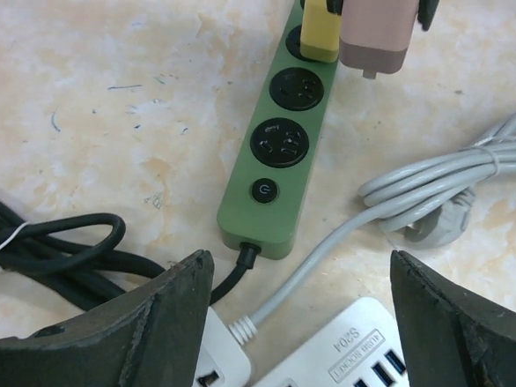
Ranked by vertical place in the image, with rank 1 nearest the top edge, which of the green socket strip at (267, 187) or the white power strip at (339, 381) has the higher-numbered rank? the white power strip
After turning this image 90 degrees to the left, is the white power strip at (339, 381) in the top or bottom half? top
